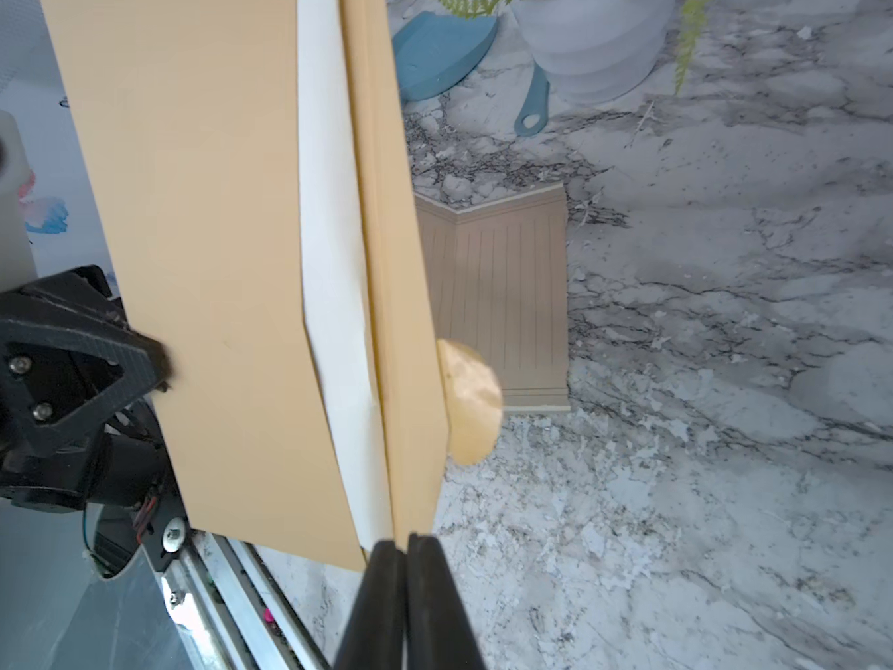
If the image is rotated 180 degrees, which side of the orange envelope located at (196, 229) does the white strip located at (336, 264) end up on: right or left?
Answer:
left
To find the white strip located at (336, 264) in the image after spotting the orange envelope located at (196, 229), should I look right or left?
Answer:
right
